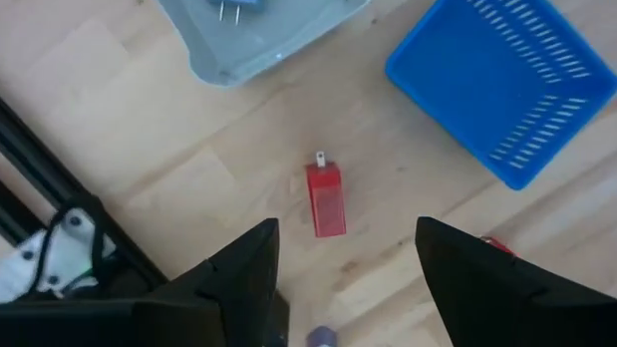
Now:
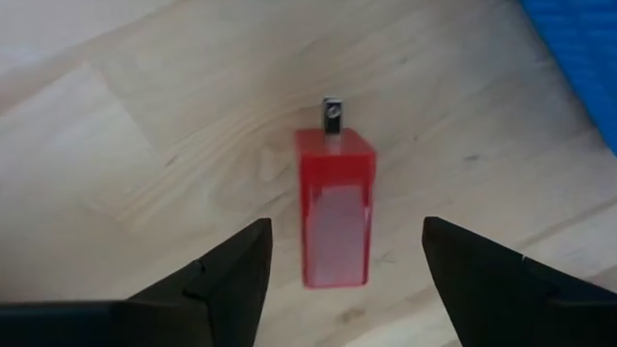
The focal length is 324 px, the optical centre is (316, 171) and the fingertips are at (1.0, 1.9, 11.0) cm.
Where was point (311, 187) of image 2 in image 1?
[313, 190]
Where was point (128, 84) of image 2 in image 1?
[225, 153]
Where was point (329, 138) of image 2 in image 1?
[320, 167]
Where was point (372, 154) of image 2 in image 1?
[338, 171]
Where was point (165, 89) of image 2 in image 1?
[243, 154]
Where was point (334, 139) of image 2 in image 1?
[322, 167]
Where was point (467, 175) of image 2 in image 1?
[399, 177]
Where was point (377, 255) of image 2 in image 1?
[359, 228]
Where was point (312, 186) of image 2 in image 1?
[314, 189]
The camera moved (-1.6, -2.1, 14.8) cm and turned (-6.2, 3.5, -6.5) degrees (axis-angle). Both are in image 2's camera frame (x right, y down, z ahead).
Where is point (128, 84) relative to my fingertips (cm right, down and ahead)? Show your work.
In image 1: (225, 153)
Lens distortion: small
Without the rotation = (225, 153) rotated by (6.2, -3.5, 6.5) degrees = (207, 105)
Shift in x = 207 - 128 = 79 px
Pixels from centre = 207 - 316 = -109 px
Depth = (focal length * move right - pixels from centre * move ahead) / shift = (324 * (-1.6) - (-109) * 14.8) / 79 = (-518.4 - (-1613.2)) / 79 = 1094.8 / 79 = 13.9 cm
Right of the camera = (x - centre x) * depth / focal length = (128 - 316) * 13.9 / 324 = -8.1 cm
Down from the camera = (y - centre y) * depth / focal length = (84 - 171) * 13.9 / 324 = -3.7 cm
From the fingertips = (right, down, depth) - fingertips = (-8.1, -3.7, 13.9) - (1.0, 1.9, 11.0) = (-9.1, -5.6, 2.9) cm
Between the fingers? no
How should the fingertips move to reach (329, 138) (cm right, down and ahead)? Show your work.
In image 1: (320, 167)
Lens distortion: small
Without the rotation = (320, 167) rotated by (6.2, -3.5, 6.5) degrees = (303, 131)
Shift in x = 303 - 329 = -26 px
Pixels from centre = 303 - 316 = -13 px
Depth = (focal length * move right - pixels from centre * move ahead) / shift = (324 * (-1.6) - (-13) * 14.8) / (-26) = (-518.4 - (-192.4)) / (-26) = -326 / (-26) = 12.5 cm
Right of the camera = (x - centre x) * depth / focal length = (329 - 316) * 12.5 / 324 = 0.5 cm
Down from the camera = (y - centre y) * depth / focal length = (138 - 171) * 12.5 / 324 = -1.3 cm
From the fingertips = (right, down, depth) - fingertips = (0.5, -1.3, 12.5) - (1.0, 1.9, 11.0) = (-0.5, -3.2, 1.5) cm
Between the fingers? no
